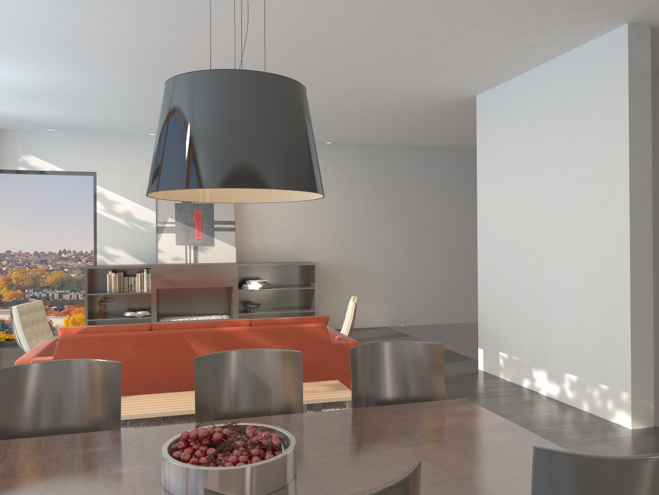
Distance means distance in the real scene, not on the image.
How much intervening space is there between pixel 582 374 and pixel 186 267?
5572 millimetres

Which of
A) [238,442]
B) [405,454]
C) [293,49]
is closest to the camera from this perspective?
[238,442]

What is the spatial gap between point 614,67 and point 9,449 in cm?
476

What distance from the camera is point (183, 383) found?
14.5 feet

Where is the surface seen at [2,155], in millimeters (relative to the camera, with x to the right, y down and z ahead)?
(-4782, -1279, 8355)

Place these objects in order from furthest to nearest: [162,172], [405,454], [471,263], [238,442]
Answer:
1. [471,263]
2. [405,454]
3. [238,442]
4. [162,172]

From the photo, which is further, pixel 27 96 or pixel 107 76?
pixel 27 96

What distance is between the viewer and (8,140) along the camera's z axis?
8378 mm

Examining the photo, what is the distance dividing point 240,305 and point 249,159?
7749 mm

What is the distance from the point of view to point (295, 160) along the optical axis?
65.7 inches

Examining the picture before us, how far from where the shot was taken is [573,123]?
5022 millimetres

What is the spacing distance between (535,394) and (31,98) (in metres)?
6.34

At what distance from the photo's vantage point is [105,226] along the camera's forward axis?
344 inches

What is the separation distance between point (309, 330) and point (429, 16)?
2.59m

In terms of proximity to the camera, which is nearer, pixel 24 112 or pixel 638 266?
pixel 638 266

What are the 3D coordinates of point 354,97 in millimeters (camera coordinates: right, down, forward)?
(294, -1680, 6599)

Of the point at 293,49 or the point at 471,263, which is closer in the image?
the point at 293,49

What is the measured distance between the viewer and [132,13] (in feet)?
13.7

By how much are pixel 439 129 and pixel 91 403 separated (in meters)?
7.09

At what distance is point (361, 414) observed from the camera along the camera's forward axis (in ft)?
8.11

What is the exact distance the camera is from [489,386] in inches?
227

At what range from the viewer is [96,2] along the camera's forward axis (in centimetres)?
400

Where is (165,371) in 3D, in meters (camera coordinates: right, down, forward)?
(-1.26, 0.98, 4.36)
